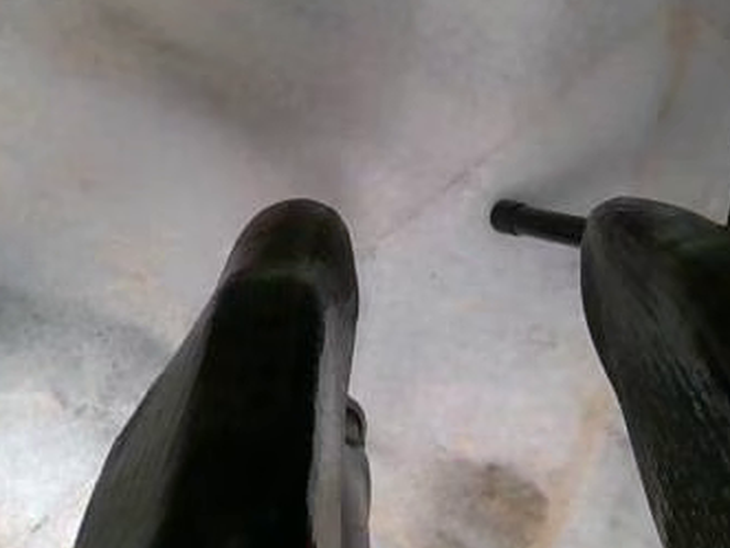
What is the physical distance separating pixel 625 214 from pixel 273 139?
21.55 inches

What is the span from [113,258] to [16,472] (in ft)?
0.548

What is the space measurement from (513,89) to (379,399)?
0.244m

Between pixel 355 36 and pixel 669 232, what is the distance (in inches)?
22.06

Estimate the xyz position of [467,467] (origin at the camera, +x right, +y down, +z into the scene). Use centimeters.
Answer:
(7.5, 14.0, 67.2)

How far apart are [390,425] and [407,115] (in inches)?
8.87

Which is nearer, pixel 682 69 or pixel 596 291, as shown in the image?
pixel 596 291

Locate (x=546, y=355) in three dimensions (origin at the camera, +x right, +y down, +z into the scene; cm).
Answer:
(13.3, 5.8, 66.2)

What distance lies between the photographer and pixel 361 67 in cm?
62.2

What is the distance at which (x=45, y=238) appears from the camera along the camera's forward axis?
2.070 ft

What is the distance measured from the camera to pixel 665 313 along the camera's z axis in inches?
3.01

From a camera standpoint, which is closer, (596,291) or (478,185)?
(596,291)

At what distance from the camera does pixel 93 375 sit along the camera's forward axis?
2.122ft

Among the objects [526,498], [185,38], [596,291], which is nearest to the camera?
[596,291]

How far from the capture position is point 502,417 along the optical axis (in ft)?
2.191

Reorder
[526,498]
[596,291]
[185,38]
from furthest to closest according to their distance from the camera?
[526,498]
[185,38]
[596,291]

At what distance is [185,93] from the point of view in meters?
0.619

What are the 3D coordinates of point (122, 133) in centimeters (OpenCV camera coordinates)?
(-17.1, -9.9, 62.2)

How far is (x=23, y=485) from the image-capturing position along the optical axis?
656 mm

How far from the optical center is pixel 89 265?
0.635m

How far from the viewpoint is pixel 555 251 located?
0.650 meters

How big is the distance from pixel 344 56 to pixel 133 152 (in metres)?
0.164
